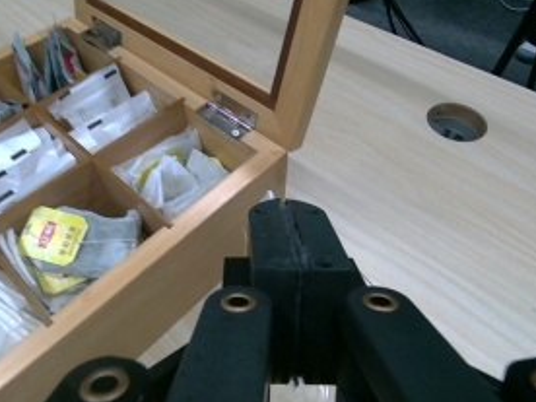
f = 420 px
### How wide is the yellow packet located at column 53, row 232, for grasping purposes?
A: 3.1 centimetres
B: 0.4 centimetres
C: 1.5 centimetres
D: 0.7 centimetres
A

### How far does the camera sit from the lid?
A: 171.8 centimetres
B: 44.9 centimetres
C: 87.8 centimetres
B

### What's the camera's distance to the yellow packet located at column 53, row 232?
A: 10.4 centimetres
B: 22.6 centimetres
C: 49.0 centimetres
B

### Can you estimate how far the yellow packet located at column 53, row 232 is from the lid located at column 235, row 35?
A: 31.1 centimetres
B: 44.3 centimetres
A

